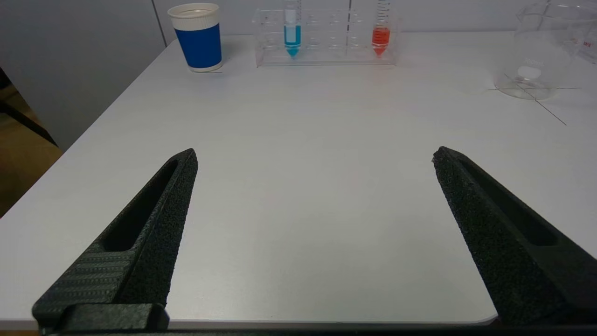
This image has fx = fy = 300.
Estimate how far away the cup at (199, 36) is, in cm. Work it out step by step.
True size: about 6.4 cm
Edge pixels: (178, 38), (219, 36)
Size in the image = sqrt((219 - 178)^2 + (38 - 36)^2) = 41 px
Depth = focal length * true size / size in the image = 300 * 6.4 / 41 = 46.8 cm
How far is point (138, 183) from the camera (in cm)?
31.6
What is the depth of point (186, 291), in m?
0.225
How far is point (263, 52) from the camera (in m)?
0.529
